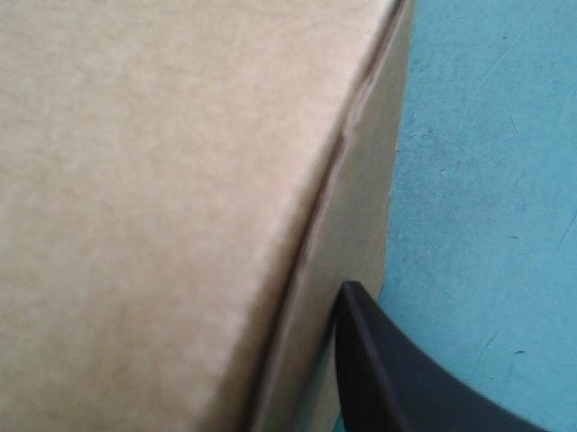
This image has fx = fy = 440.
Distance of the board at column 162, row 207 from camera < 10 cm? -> yes
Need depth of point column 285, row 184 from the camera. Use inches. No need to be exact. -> 3 in
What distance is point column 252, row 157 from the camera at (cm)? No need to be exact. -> 8 cm
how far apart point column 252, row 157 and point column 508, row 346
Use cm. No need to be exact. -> 19 cm
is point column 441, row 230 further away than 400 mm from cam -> no
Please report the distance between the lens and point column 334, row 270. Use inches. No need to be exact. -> 4 in
